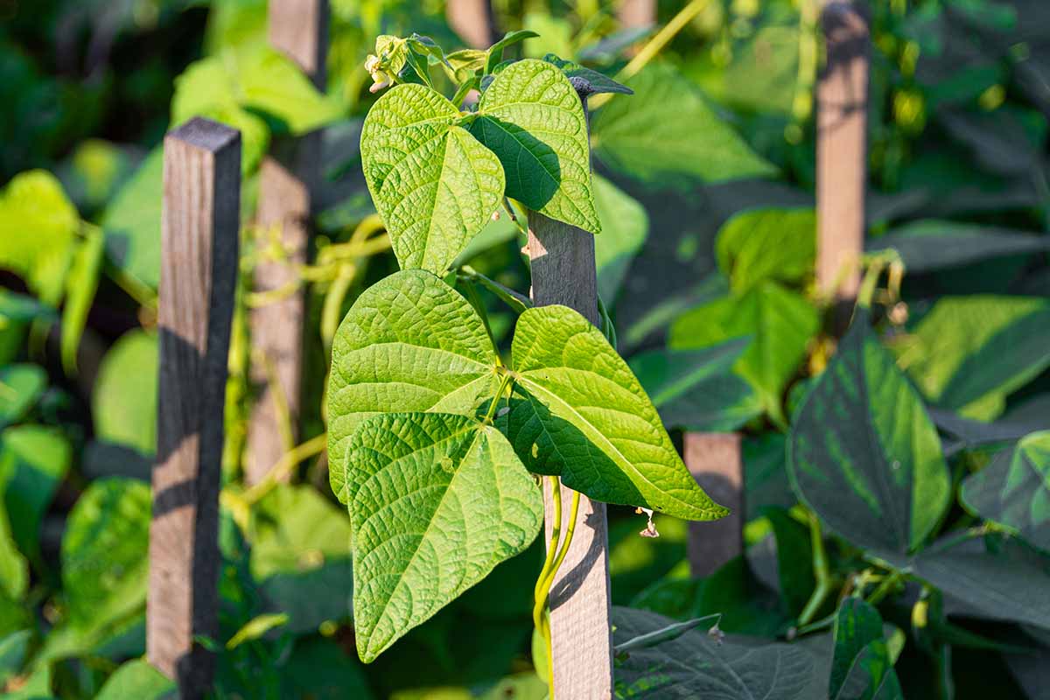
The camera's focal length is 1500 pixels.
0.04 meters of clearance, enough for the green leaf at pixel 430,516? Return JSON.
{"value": false}

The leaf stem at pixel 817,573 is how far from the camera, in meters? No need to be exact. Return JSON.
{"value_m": 1.07}

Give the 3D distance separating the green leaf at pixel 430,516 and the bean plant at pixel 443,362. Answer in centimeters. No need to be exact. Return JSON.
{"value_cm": 8}

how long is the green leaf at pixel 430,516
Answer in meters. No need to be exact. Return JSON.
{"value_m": 0.13}

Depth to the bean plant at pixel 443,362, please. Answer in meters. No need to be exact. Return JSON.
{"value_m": 0.78}

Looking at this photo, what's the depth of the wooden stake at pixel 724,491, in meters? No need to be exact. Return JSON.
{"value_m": 1.10}

